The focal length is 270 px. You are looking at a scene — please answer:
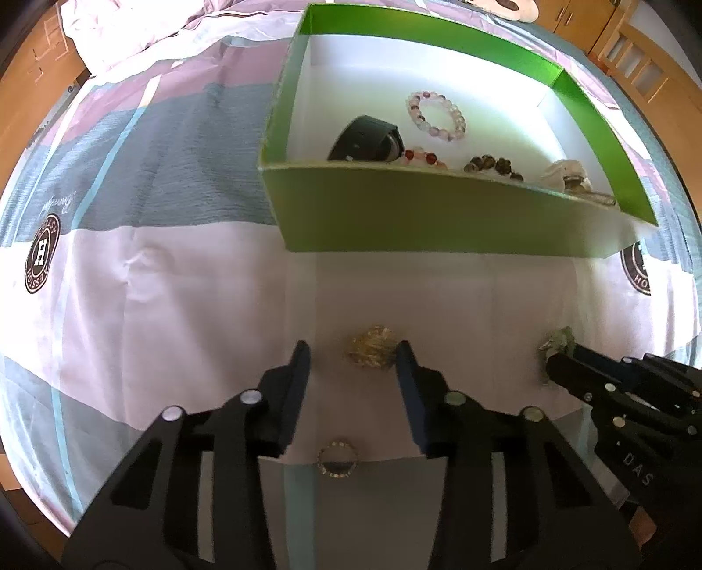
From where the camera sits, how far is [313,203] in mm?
99

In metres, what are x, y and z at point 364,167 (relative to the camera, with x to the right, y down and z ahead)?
(0.004, -0.035, 0.079)

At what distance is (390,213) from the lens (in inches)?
4.26

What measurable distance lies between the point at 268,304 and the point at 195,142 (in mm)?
145

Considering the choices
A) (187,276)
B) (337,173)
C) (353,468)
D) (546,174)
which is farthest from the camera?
(546,174)

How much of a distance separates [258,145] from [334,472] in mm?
209

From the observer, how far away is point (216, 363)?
0.407 feet

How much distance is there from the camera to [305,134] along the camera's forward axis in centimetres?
17.0

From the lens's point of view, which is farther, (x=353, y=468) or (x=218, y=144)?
(x=218, y=144)

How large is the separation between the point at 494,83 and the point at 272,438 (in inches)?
13.40

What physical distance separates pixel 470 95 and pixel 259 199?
0.230 metres

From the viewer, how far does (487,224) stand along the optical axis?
4.57 inches

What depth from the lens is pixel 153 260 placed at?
136 mm

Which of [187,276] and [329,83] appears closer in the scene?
[187,276]

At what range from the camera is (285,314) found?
0.135 meters

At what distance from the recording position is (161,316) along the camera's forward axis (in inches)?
5.01

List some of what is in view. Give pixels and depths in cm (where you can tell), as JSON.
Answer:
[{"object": "black watch", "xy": [366, 139], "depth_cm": 10.8}, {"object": "bed sheet", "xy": [175, 285], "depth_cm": 13.3}, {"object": "pale bead bracelet", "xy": [435, 114]}, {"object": "green box", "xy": [395, 215], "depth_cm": 11.0}]

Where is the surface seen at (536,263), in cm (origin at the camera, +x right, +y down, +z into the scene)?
(13.0, -1.1, 15.7)
